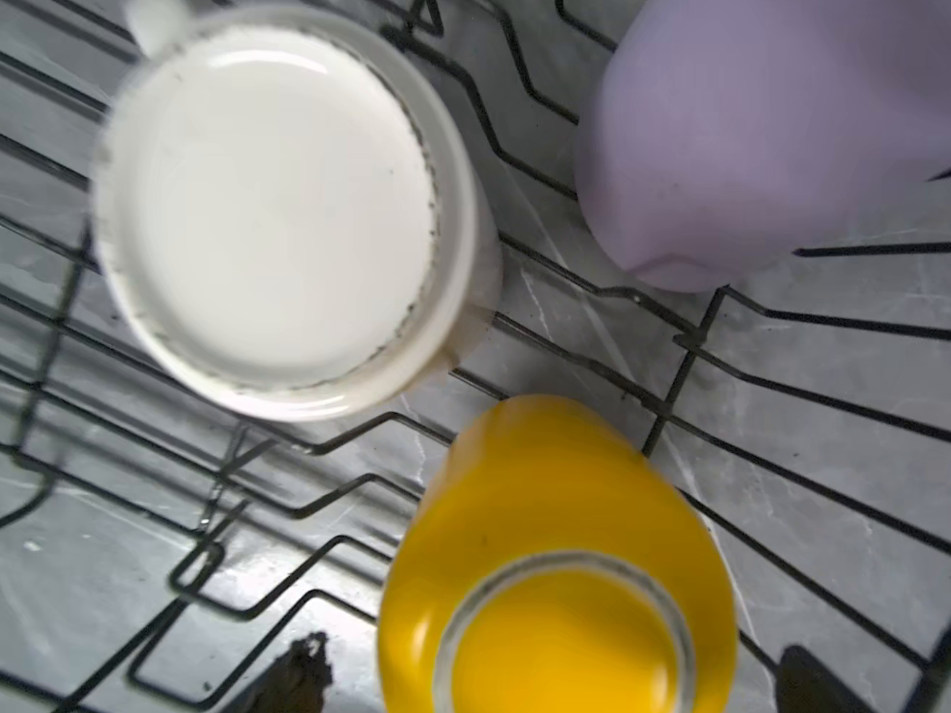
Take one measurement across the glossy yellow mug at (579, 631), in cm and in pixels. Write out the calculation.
True size: about 7.4 cm
Edges: (397, 553), (726, 694)
Size in the image = sqrt((726 - 397)^2 + (694 - 553)^2) = 358 px
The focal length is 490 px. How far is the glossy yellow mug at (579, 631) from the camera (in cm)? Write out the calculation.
Depth = focal length * true size / size in the image = 490 * 7.4 / 358 = 10.1 cm
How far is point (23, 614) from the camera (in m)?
0.21
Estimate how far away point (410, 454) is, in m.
0.21
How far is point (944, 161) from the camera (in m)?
0.08
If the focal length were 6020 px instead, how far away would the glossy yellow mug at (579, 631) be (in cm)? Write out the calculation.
Depth = focal length * true size / size in the image = 6020 * 7.4 / 358 = 124.4 cm
